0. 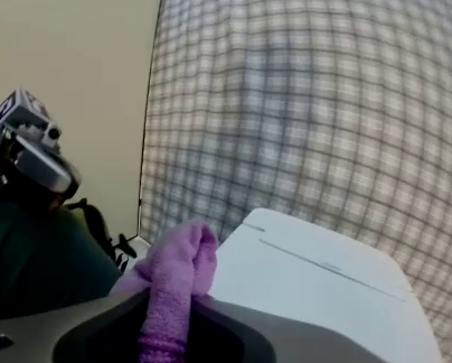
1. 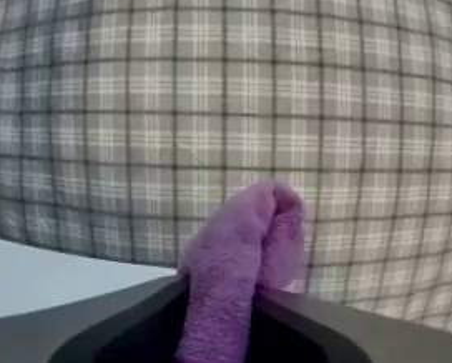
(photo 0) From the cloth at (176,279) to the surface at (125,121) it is 89.7 cm.
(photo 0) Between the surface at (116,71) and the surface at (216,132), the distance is 58.2 cm.
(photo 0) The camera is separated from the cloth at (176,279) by 8.5 cm.
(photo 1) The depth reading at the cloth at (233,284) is 9.0 cm.
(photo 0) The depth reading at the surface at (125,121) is 75.2 cm.
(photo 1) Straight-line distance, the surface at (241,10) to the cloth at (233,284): 38.8 cm.
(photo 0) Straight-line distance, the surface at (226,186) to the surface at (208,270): 55.6 cm.
